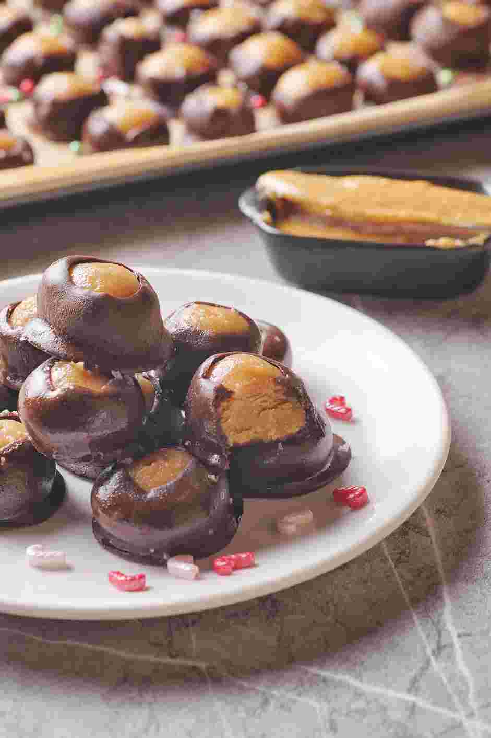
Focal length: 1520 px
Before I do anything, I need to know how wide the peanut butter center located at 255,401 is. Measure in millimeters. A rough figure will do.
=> About 22 mm.
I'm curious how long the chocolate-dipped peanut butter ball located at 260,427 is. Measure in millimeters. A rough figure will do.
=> About 38 mm.
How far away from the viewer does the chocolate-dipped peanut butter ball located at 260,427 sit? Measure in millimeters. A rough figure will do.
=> About 333 mm.
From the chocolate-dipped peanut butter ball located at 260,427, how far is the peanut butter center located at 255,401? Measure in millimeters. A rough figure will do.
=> About 6 mm.
